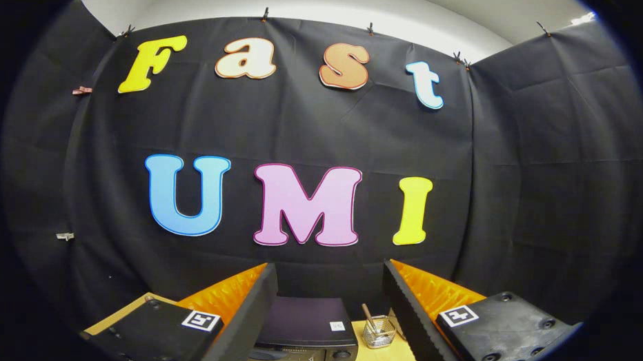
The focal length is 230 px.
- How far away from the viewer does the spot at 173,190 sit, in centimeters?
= 64.5
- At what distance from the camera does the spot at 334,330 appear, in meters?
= 0.386
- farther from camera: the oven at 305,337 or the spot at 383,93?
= spot at 383,93
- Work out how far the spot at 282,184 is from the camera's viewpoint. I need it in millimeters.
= 717
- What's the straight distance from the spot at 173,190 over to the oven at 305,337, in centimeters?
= 63.7
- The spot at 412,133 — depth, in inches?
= 32.3
